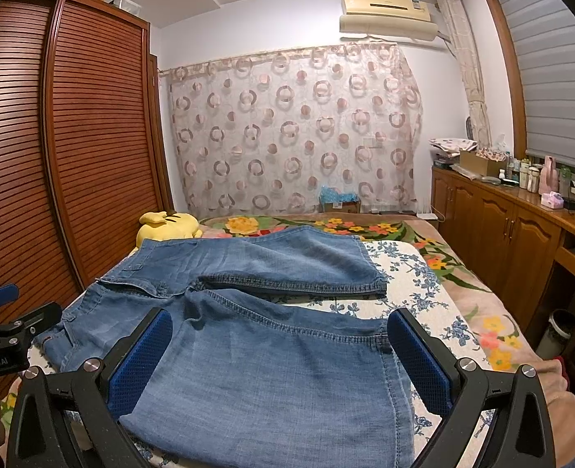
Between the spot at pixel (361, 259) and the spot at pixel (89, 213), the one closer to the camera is the spot at pixel (361, 259).
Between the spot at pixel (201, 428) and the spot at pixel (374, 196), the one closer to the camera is the spot at pixel (201, 428).
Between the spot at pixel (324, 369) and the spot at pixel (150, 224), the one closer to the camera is the spot at pixel (324, 369).
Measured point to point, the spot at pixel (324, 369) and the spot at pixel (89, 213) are 107.8 centimeters apart.
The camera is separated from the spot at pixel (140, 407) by 16.4 centimeters.
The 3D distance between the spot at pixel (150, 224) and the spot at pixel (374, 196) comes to 173.3 centimeters.
